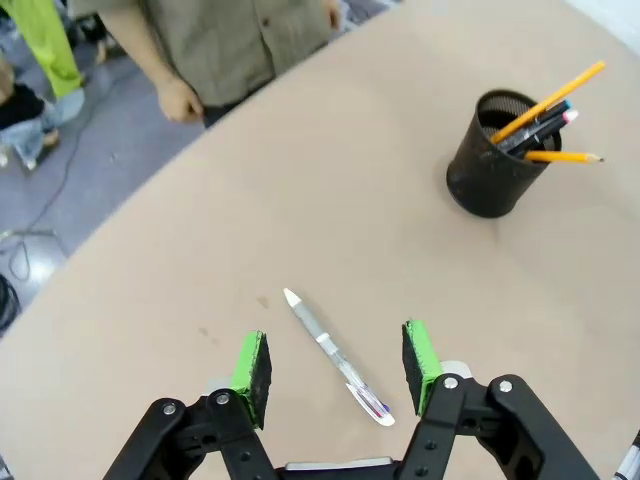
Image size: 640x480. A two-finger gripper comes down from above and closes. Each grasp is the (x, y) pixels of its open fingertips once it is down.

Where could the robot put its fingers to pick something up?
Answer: [[320, 368], [352, 343]]

